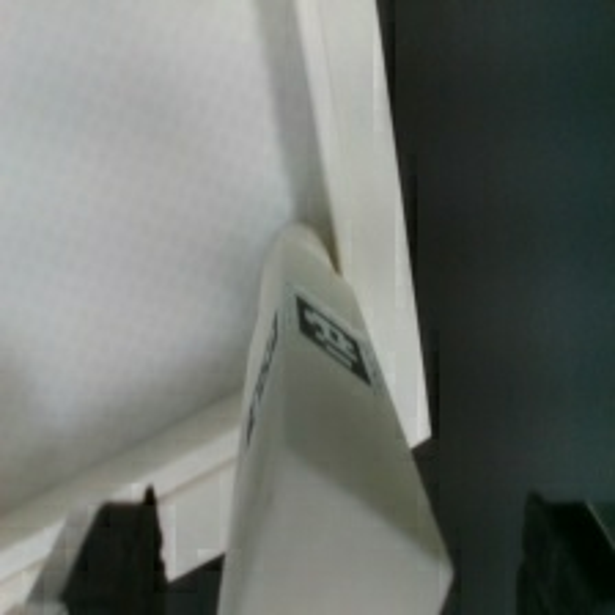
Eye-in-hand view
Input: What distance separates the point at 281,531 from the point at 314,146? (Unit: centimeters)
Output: Roughly 13.1 centimeters in a straight line.
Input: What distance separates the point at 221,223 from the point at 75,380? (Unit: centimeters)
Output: Roughly 7.5 centimeters in a straight line.
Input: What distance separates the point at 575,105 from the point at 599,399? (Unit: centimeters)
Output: Roughly 8.6 centimeters in a straight line.
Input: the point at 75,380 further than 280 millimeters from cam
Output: Nope
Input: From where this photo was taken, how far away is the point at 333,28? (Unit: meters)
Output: Its depth is about 0.156 meters.
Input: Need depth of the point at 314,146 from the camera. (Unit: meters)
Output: 0.185 meters from the camera.
